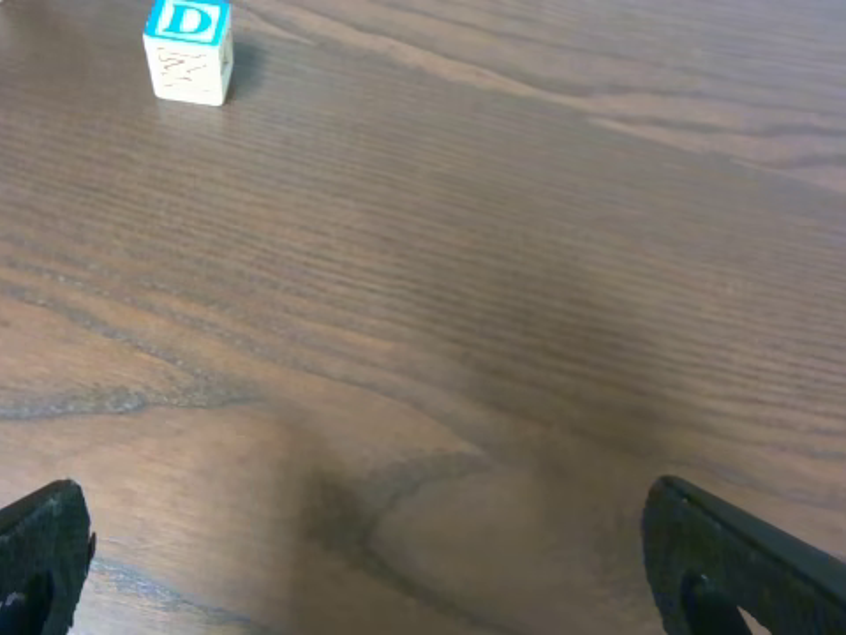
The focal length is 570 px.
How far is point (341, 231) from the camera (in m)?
0.227
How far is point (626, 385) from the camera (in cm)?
21.2
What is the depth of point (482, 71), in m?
0.285
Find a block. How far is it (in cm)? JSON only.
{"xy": [189, 34], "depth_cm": 22.3}
